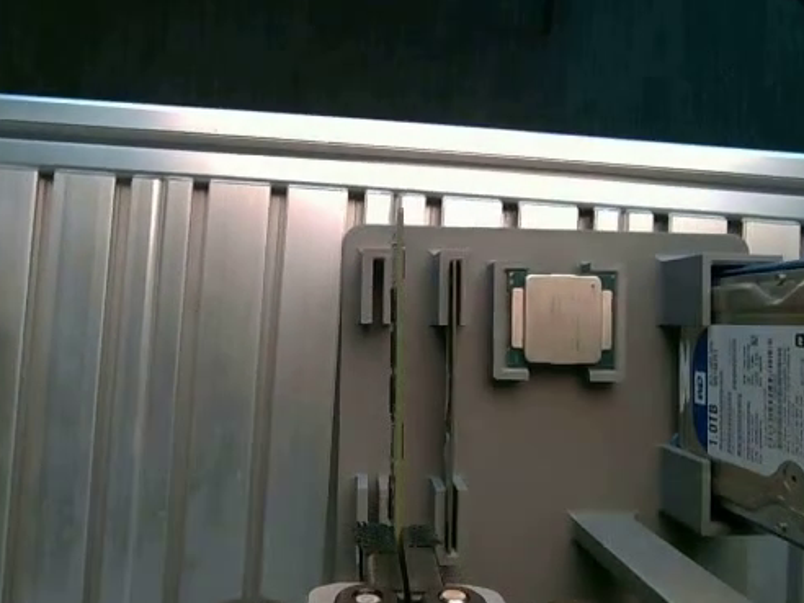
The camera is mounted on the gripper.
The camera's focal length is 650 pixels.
**To stack the square silver processor chip seen at x=566, y=327 on top of the hard drive seen at x=786, y=388, which way across the picture must the square silver processor chip seen at x=566, y=327 be moved, right or left?**
right

**If I crop a thin strip at a time from the right side, which of the square silver processor chip seen at x=566, y=327 or the hard drive seen at x=786, y=388 stays in the picture longer?**
the square silver processor chip

